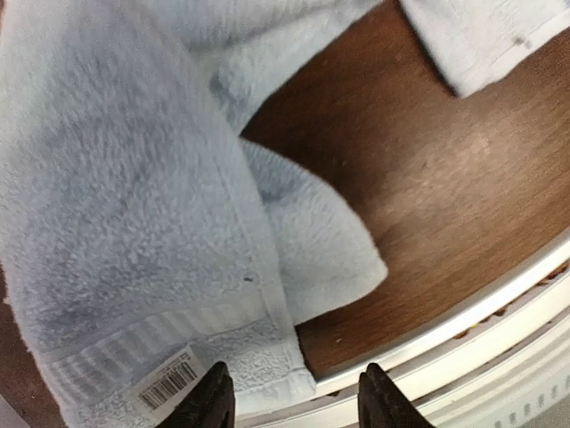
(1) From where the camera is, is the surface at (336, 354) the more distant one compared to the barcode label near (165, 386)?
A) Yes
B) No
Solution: A)
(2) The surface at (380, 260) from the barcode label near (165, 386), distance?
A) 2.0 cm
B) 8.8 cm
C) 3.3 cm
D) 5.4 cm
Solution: B)
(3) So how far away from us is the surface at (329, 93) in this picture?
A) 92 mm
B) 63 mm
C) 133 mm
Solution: A)
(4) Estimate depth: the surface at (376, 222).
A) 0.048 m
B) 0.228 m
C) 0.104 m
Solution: C)
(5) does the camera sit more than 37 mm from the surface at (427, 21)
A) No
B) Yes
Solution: B)
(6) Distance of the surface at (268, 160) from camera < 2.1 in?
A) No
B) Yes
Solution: A)
